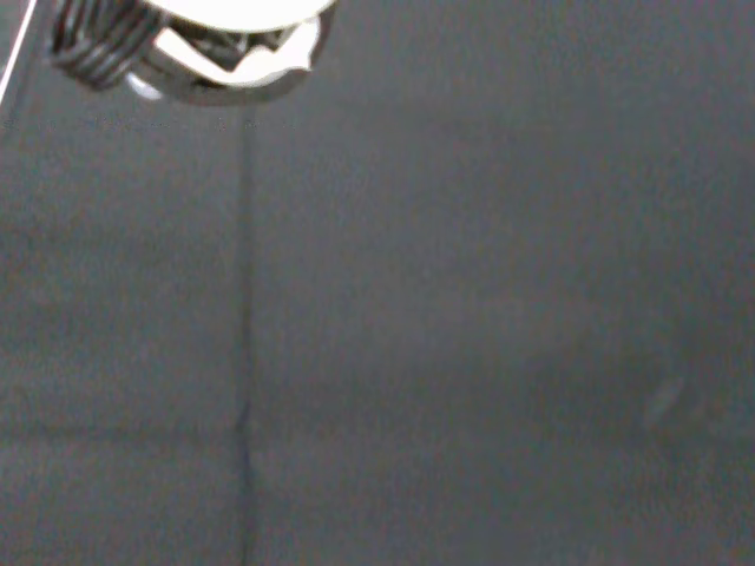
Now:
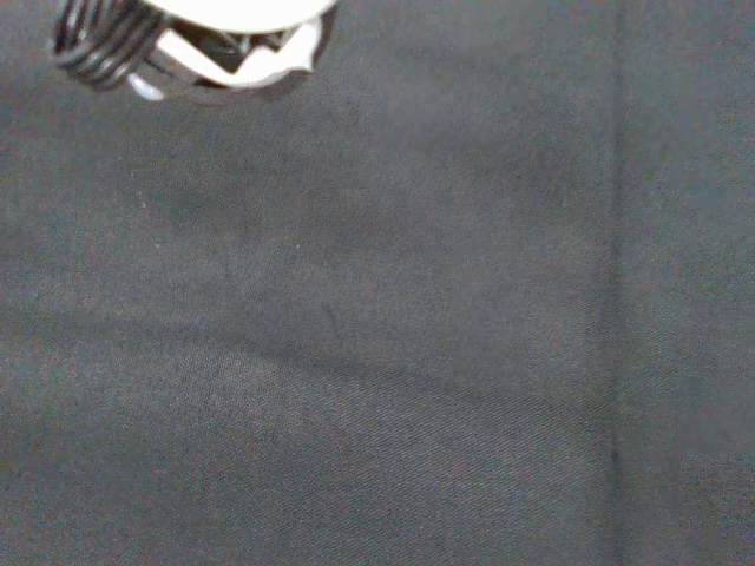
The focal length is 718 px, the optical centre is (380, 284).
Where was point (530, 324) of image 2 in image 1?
[182, 374]
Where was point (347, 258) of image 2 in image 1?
[31, 344]
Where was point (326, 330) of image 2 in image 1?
[15, 403]
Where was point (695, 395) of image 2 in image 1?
[303, 406]
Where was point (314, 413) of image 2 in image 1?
[9, 469]
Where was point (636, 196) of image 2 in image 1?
[262, 267]
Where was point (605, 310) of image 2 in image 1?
[239, 355]
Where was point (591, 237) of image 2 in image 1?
[229, 302]
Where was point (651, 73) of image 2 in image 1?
[272, 172]
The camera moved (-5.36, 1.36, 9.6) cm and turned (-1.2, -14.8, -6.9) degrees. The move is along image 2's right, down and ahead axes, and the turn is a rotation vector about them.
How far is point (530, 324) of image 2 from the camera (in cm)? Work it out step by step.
Match in image 1: (182, 374)
Lens distortion: small
Without the rotation = (182, 374) rotated by (1.2, 14.8, 6.9) degrees = (364, 343)
Parallax in x = 364 − 530 = -166 px
Pixels from centre = 364 − 380 = -16 px
Depth = (focal length × move right − pixels from centre × move ahead) ÷ parallax = (718 × (-5.36) − (-16) × 9.6) ÷ (-166) = (-3848.48 − (-153.6)) ÷ (-166) = -3694.88 ÷ (-166) = 22.3 cm
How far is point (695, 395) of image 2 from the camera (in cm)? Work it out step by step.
Match in image 1: (303, 406)
Lens distortion: small
Without the rotation = (303, 406) rotated by (1.2, 14.8, 6.9) degrees = (476, 392)
Parallax in x = 476 − 695 = -219 px
Pixels from centre = 476 − 380 = 96 px
Depth = (focal length × move right − pixels from centre × move ahead) ÷ parallax = (718 × (-5.36) − 96 × 9.6) ÷ (-219) = (-3848.48 − 921.6) ÷ (-219) = -4770.08 ÷ (-219) = 21.8 cm
